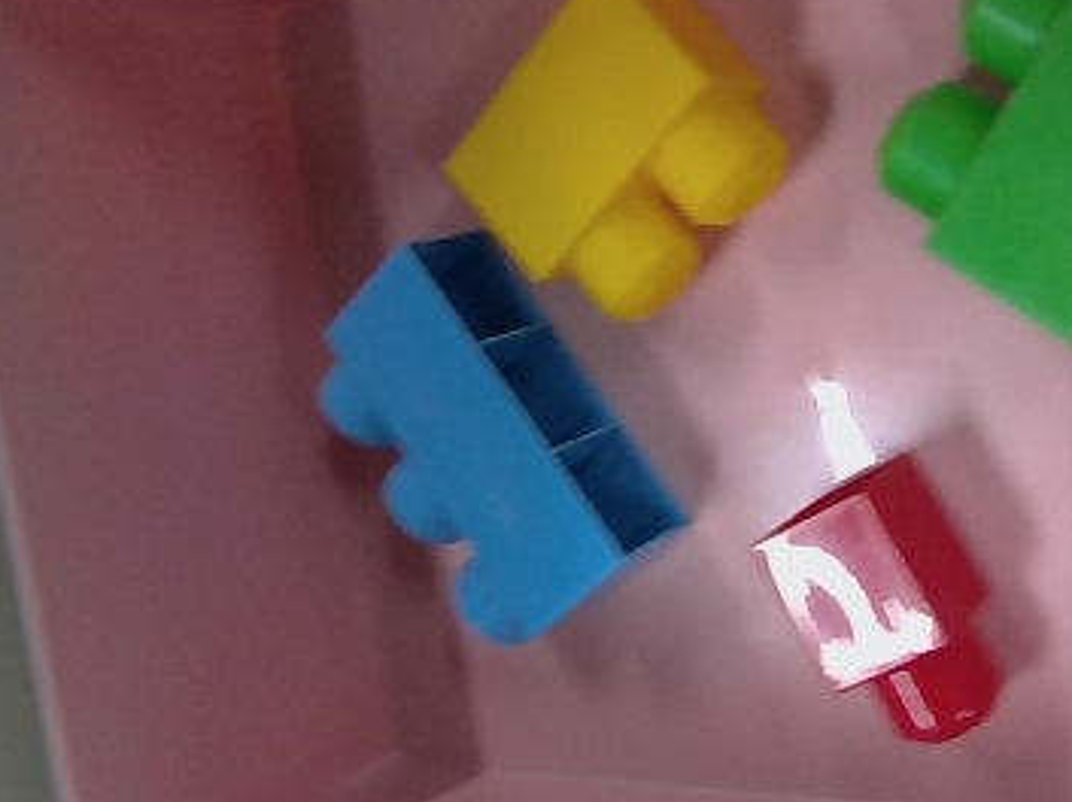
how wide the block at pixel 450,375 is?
about 6.0 centimetres
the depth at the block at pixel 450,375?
about 34.1 centimetres
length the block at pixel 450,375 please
about 9.4 centimetres
